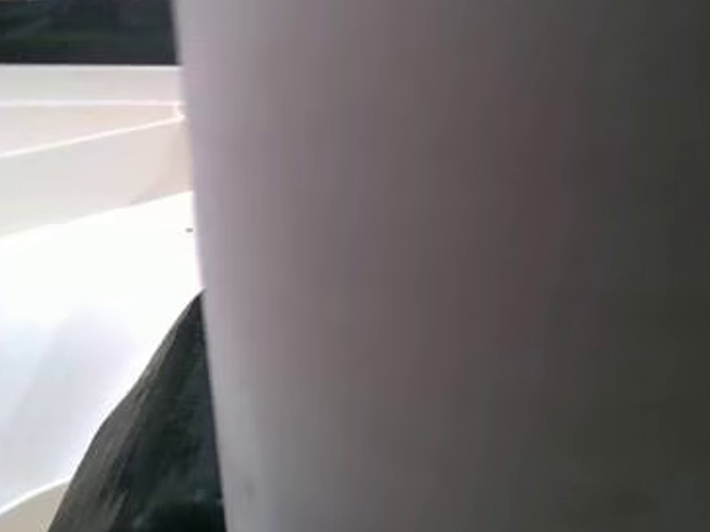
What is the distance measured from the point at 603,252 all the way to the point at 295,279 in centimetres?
2.2

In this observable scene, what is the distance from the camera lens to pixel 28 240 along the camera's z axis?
306 mm

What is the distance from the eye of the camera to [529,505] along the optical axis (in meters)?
0.059

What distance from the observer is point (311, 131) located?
0.053 meters

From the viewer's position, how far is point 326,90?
51 millimetres

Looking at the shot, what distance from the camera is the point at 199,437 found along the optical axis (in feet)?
0.225

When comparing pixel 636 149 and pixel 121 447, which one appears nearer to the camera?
pixel 636 149

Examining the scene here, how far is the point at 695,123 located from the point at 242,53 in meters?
0.031

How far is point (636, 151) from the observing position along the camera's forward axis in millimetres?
45

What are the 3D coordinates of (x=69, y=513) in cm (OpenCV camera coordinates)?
(-2.4, 2.1, 7.1)

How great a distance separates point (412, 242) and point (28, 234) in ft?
0.948

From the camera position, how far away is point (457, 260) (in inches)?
2.00

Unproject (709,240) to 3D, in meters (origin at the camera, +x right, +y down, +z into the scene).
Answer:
(0.021, -0.002, 0.047)

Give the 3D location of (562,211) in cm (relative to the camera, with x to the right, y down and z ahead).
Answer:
(1.3, -0.3, 4.8)

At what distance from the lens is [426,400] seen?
0.185 feet

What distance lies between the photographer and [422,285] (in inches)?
2.07
